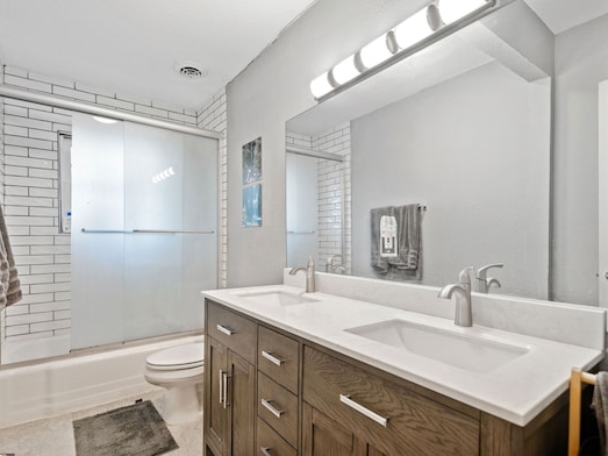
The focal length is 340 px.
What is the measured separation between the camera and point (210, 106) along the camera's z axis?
3314mm

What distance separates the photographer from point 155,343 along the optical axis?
2809 millimetres

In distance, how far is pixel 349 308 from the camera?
1.47 m

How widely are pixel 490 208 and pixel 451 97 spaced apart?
0.47 m

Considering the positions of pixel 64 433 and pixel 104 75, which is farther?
pixel 104 75

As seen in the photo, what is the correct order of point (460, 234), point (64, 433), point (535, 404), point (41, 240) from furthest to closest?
point (41, 240) → point (64, 433) → point (460, 234) → point (535, 404)

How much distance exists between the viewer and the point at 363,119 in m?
1.73

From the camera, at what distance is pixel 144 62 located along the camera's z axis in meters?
2.62

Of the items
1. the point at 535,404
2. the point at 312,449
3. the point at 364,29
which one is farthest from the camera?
the point at 364,29

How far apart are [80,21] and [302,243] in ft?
6.29

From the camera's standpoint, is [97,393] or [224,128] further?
[224,128]

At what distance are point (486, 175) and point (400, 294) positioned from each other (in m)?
0.58

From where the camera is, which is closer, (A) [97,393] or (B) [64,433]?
(B) [64,433]

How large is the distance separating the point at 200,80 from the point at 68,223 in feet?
5.54

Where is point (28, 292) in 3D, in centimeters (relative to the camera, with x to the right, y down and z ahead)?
(-226, 53, 288)

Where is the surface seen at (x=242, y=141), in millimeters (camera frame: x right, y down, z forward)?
(-483, -684, 2738)

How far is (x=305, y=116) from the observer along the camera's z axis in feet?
6.70

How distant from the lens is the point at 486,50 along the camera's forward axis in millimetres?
1219

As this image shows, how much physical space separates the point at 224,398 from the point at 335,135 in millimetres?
1430

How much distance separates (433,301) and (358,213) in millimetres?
607

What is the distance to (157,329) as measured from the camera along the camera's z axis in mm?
2888

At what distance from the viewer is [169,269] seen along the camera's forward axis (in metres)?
2.99

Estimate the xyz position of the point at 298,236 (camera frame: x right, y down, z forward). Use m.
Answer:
(-0.03, 0.05, 2.13)
